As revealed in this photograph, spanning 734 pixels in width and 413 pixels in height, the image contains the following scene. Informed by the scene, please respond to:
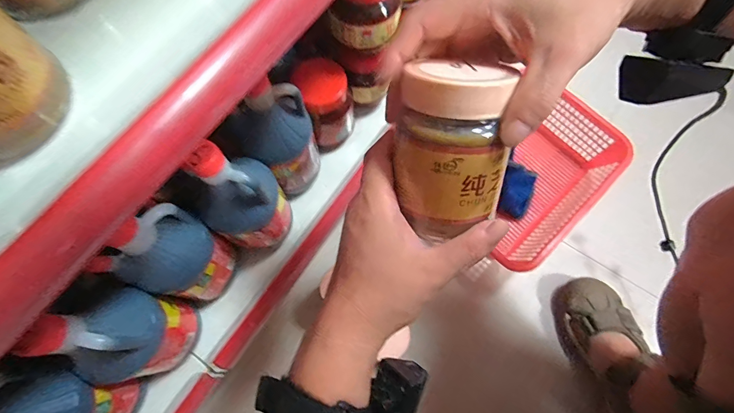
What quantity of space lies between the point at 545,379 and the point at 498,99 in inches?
23.80

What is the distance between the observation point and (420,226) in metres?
0.25

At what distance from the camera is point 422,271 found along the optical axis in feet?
0.76

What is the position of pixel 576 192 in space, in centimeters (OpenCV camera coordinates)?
(39.5, -2.6, 69.8)

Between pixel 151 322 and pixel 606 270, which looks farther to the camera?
pixel 606 270

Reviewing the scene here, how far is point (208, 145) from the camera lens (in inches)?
12.31

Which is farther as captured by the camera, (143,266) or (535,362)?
(535,362)

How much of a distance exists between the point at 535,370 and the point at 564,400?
0.190 ft

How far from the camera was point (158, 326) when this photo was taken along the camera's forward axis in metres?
0.35

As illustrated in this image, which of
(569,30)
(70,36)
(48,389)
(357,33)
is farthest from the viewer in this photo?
(357,33)

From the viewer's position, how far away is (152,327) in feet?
1.14

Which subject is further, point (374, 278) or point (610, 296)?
point (610, 296)

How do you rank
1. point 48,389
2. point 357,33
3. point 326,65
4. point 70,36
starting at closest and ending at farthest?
point 70,36, point 48,389, point 357,33, point 326,65

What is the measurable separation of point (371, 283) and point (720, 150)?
1.09 m

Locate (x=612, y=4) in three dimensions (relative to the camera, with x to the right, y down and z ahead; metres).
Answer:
(0.138, -0.113, 0.206)

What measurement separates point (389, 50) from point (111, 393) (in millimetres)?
415

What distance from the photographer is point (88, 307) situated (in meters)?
0.32

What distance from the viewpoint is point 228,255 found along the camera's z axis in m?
0.45

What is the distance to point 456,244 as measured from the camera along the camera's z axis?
238 mm

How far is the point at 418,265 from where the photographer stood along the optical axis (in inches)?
9.18

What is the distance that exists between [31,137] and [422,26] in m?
0.24

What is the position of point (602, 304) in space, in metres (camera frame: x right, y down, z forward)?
(0.393, 0.163, 0.622)

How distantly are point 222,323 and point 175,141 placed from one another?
27.5 cm
